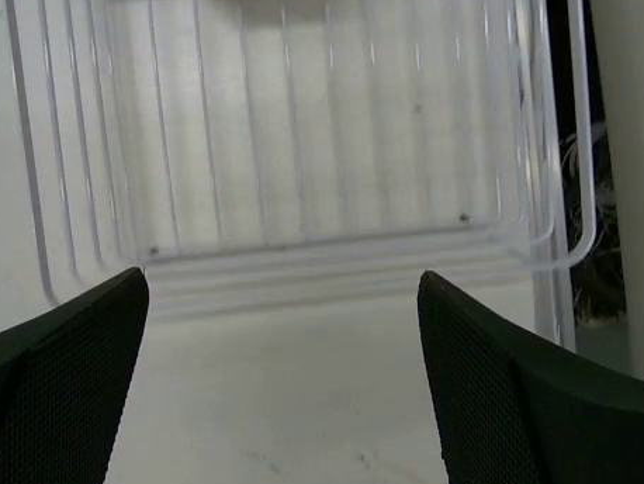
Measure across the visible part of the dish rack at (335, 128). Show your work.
Actual size ≈ 42.3 cm
Opposite edges: (17, 98), (584, 61)
Apparent size = √((584 - 17)² + (98 - 61)²) = 568 px
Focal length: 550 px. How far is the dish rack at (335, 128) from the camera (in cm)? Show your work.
Depth = focal length · actual size / apparent size = 550 · 42.3 / 568 = 41.0 cm
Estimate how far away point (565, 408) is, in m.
0.067
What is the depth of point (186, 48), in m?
0.399
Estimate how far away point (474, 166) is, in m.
0.417
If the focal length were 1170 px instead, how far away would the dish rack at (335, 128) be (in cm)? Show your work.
Depth = focal length · actual size / apparent size = 1170 · 42.3 / 568 = 87.1 cm
